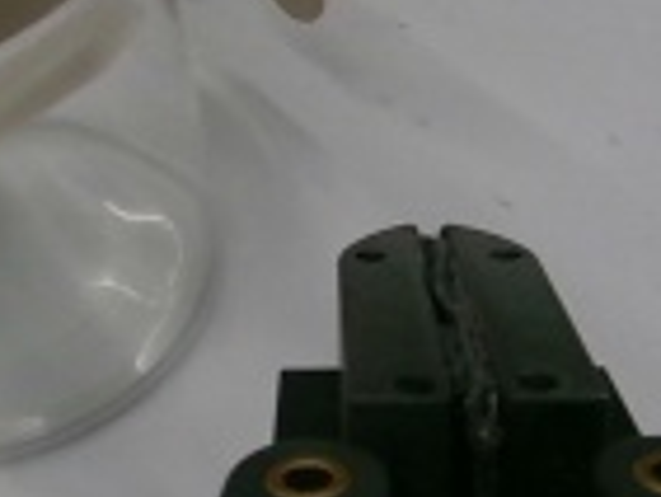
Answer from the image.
Question: Tell me how far into the scene the spot at pixel (213, 438) sits, measured from the camera. [cm] Roughly is fine. Number only.
Answer: 16

Question: Tell me how far into the scene the spot at pixel (503, 278) sits, measured from the camera. [cm] Roughly is fine. Number only.
Answer: 9

Question: Tell me how far into the scene the spot at pixel (119, 325) sits, measured from the camera. [cm] Roughly is fine. Number only.
Answer: 17

Question: Tell me how far into the scene the spot at pixel (100, 419) sits, measured from the camera. [cm] Roughly is fine. Number only.
Answer: 16

Question: Tell me how far into the scene the spot at pixel (227, 344) sits, measured from the camera. [cm] Roughly is fine. Number only.
Answer: 17

